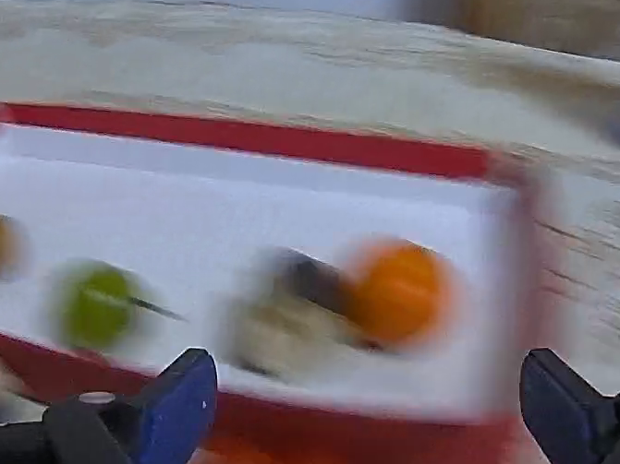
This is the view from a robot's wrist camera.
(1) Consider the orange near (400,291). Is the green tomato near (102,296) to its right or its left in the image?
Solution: left
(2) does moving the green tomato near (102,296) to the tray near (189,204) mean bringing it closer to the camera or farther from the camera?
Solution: farther
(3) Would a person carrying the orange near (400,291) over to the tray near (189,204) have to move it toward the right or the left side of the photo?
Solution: left
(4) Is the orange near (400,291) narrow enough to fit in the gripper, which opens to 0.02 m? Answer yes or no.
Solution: no
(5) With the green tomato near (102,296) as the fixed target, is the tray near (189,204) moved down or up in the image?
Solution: down
